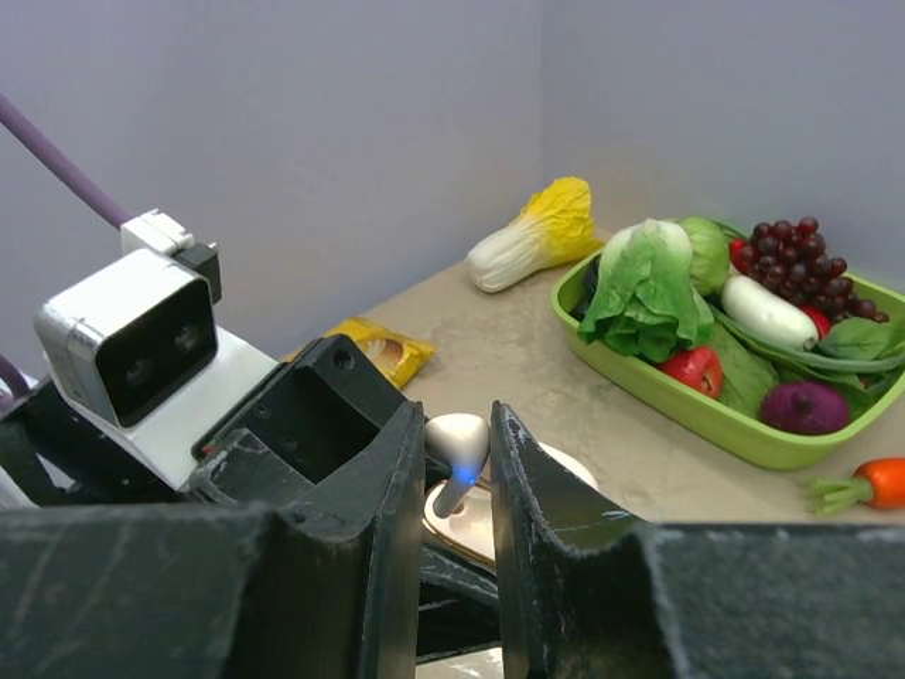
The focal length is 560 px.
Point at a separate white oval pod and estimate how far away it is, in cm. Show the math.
Position in the image: (758, 310)
Endpoints: (724, 287), (813, 344)
Size in pixels = √((813 - 724)² + (344 - 287)²) = 106 px
Actual size ≈ 11.4 cm
Distance from the camera = focal length · actual size / size in pixels = 560 · 11.4 / 106 = 60.2 cm
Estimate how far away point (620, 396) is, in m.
0.643
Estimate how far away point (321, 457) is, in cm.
20.1
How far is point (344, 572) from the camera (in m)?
0.047
